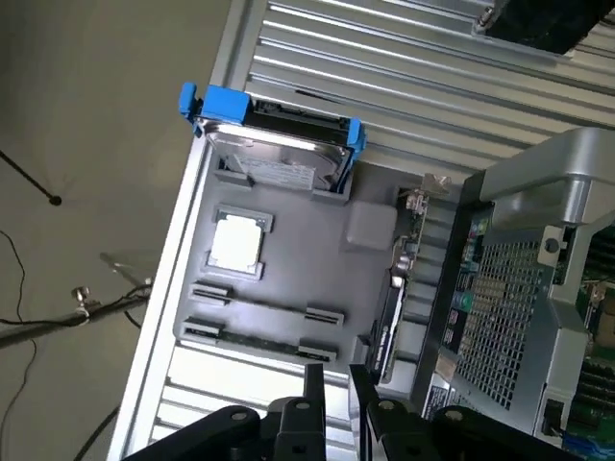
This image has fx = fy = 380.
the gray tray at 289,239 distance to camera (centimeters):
37.6
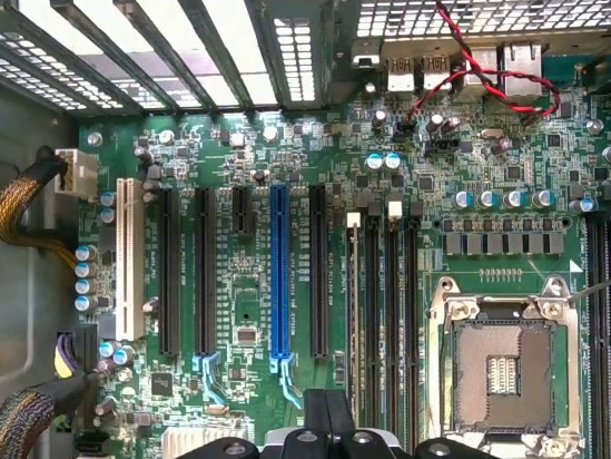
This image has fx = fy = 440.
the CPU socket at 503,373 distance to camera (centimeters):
22.9
